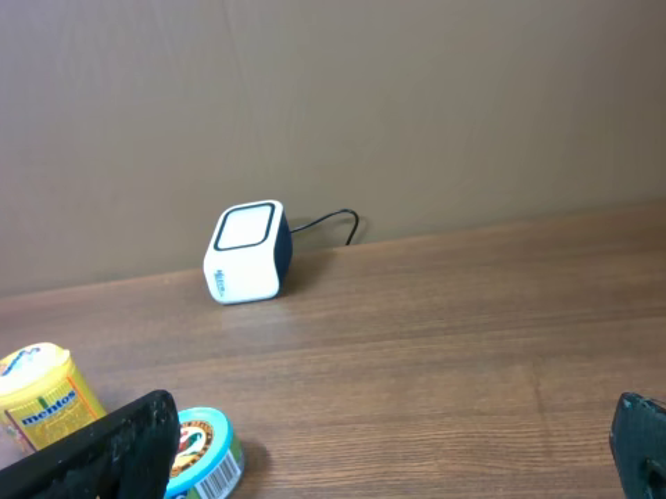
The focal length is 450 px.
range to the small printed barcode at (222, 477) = 29 cm.
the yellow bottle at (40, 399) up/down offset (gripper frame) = Down by 16 cm.
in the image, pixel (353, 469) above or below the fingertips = Below.
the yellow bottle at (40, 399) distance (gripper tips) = 34 cm.
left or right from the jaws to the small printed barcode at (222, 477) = Left.
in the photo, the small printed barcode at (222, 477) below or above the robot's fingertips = Below.
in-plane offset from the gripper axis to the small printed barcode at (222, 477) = Left by 11 cm; down by 19 cm.
